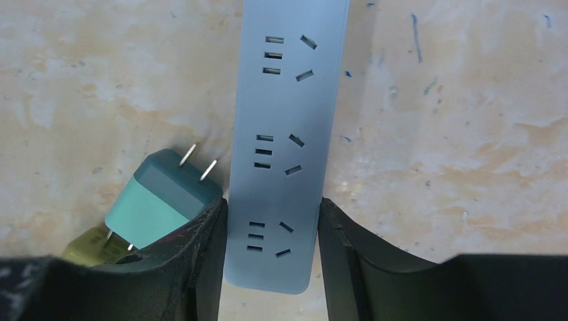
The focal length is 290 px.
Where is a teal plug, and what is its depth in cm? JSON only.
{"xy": [168, 192], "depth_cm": 13.9}
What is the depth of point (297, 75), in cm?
12.2
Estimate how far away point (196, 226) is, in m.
0.100
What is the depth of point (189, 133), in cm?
15.9
